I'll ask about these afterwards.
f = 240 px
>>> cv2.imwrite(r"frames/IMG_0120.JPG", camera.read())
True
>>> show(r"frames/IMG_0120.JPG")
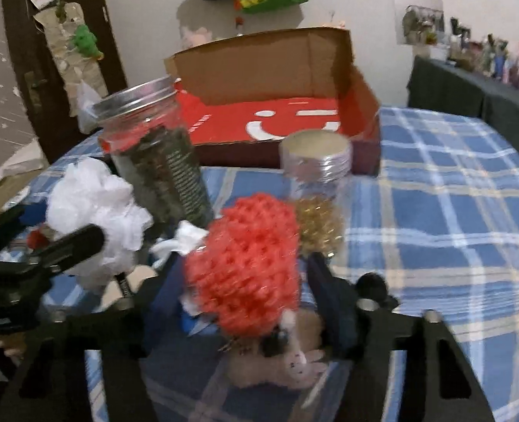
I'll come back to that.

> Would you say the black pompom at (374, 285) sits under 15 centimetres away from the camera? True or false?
true
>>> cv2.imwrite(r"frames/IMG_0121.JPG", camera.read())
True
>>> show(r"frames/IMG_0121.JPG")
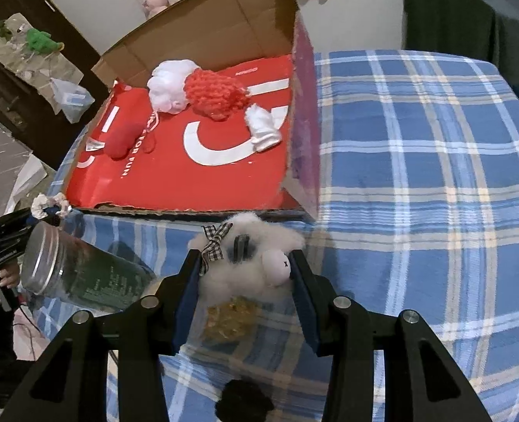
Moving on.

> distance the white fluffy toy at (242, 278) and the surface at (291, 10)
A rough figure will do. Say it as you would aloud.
thirty-one centimetres
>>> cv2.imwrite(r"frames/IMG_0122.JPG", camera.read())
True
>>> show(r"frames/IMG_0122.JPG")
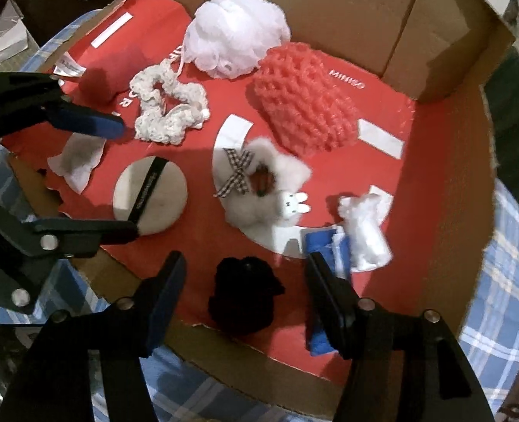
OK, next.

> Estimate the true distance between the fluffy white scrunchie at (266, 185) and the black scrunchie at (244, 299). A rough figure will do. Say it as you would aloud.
seven centimetres
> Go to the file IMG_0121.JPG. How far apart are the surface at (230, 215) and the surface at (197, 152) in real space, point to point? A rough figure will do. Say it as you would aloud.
thirteen centimetres
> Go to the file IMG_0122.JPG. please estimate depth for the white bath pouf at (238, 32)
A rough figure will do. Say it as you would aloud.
fourteen centimetres
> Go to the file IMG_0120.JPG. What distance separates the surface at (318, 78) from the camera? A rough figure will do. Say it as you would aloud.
thirty-eight centimetres
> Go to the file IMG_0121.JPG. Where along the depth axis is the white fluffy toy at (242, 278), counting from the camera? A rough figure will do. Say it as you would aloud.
ten centimetres
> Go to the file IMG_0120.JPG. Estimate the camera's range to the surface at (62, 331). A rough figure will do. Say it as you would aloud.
five centimetres
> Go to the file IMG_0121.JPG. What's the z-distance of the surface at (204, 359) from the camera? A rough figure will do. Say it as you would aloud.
seventeen centimetres
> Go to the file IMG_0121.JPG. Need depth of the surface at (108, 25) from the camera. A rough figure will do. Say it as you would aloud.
ninety centimetres
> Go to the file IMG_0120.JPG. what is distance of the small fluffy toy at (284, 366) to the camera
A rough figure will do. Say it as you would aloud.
ten centimetres
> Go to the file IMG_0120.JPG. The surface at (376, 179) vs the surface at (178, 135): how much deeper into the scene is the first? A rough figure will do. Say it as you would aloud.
seven centimetres
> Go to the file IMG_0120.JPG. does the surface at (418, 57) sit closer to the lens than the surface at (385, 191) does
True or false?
false
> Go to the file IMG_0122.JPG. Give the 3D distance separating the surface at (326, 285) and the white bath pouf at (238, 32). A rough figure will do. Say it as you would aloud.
seventeen centimetres
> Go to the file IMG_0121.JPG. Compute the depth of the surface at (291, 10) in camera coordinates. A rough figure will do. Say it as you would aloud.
twenty-two centimetres
